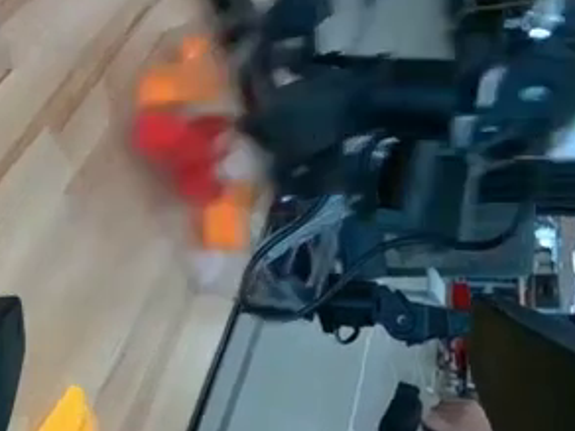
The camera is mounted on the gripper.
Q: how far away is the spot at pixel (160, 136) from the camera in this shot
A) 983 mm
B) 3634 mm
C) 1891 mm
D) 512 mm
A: D
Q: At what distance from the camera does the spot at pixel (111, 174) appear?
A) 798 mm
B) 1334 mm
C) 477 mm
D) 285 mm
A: C
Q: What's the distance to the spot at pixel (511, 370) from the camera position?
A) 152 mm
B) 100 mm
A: B
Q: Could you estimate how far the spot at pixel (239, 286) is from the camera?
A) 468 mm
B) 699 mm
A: B
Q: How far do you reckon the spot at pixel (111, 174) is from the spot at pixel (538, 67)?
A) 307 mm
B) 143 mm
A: A
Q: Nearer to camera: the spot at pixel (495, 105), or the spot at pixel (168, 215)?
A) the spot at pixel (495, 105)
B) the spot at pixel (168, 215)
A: A
